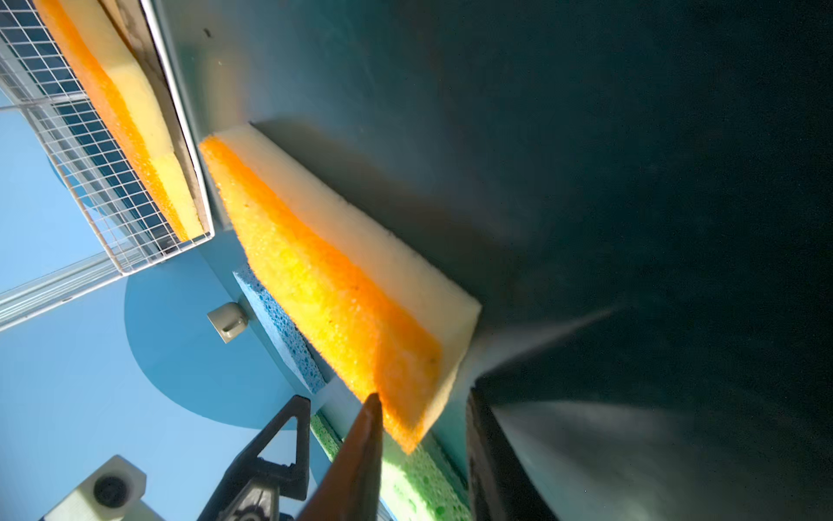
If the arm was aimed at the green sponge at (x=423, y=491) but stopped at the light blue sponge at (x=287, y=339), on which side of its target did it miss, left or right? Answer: left
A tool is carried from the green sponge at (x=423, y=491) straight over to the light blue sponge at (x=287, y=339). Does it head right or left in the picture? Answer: left
